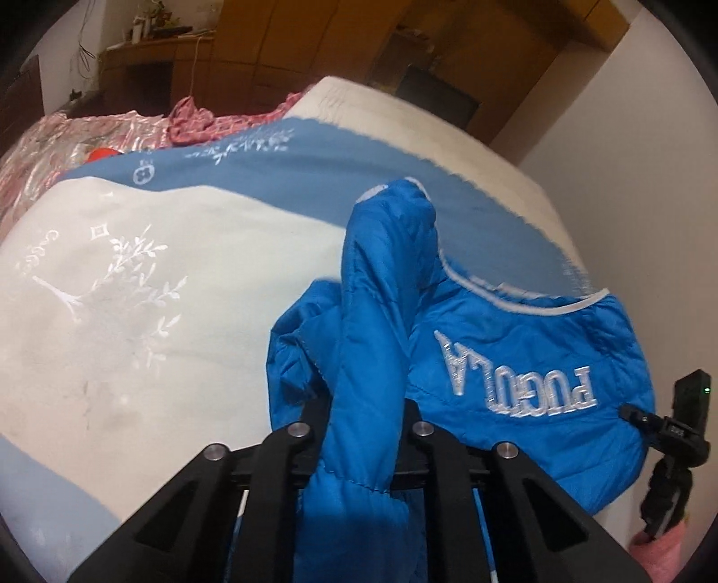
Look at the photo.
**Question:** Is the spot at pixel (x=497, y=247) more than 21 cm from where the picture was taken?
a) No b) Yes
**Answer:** b

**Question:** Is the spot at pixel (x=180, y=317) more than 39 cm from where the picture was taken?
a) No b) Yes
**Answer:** a

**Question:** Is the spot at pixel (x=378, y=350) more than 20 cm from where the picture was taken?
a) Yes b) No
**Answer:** b

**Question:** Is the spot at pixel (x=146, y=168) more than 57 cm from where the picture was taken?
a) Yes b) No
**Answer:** b

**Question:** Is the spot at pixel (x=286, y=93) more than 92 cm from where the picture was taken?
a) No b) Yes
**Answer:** b

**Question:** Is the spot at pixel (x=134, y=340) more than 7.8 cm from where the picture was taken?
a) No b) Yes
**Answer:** b

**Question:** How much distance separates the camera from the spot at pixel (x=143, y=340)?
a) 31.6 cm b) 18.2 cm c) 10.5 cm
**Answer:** b

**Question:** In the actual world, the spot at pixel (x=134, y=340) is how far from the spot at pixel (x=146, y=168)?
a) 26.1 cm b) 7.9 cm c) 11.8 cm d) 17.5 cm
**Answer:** a

